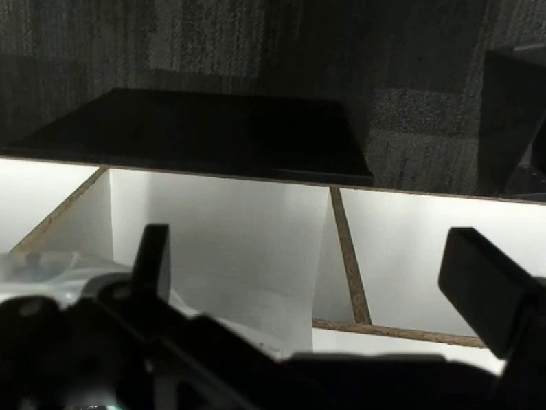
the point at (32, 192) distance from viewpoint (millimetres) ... 657
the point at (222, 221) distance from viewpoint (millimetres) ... 672
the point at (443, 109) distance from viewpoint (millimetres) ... 1098
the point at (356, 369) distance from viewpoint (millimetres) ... 95
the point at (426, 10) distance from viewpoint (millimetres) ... 1022
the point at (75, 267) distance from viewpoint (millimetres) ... 208
